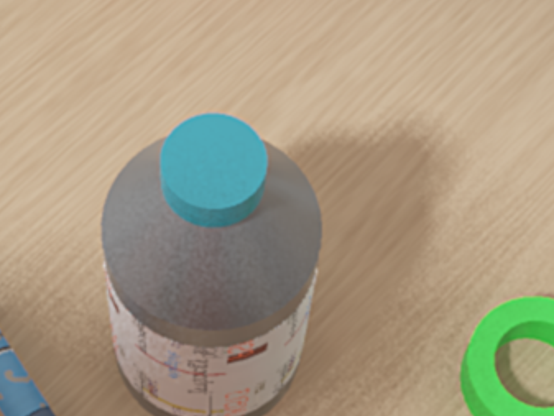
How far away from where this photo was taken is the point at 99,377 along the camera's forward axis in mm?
586

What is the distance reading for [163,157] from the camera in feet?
1.501

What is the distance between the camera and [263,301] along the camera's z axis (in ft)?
1.591

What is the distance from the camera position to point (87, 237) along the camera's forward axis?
608mm

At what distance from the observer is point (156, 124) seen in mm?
629

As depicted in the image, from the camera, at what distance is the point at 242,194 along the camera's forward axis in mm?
454

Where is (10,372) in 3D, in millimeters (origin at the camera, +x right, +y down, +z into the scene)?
(-93, 57, 570)

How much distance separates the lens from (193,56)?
642 millimetres

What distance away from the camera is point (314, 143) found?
0.629 meters

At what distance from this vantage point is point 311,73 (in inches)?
25.26
